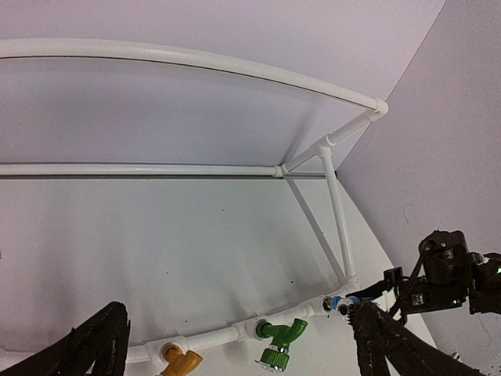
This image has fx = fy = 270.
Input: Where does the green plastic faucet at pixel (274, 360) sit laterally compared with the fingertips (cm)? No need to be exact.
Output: 4 right
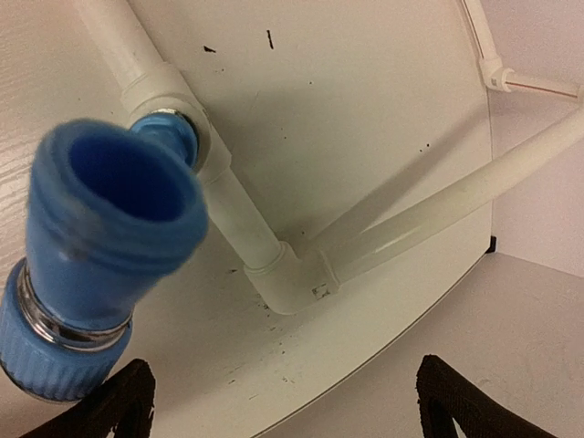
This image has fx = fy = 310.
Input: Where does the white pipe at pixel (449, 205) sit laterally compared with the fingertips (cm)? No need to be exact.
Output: 11 right
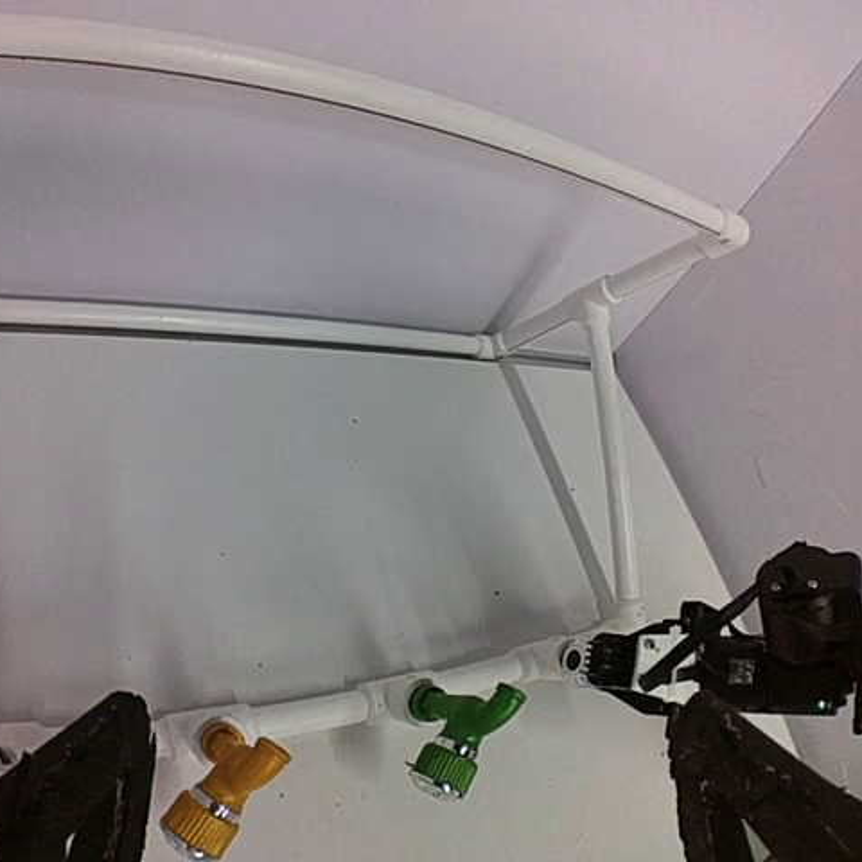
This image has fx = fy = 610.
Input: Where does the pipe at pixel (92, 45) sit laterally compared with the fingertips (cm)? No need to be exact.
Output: 15 left
